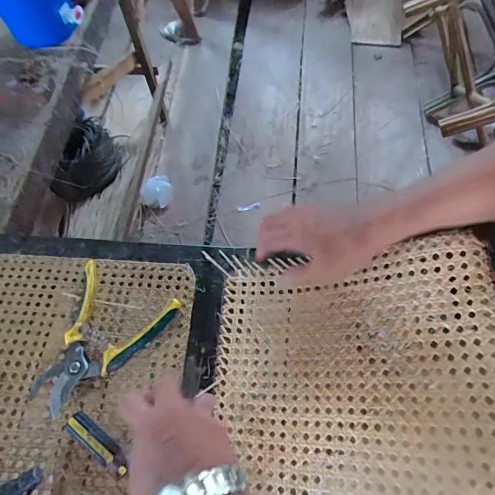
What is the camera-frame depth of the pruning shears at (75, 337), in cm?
44.1
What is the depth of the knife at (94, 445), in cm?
39.3
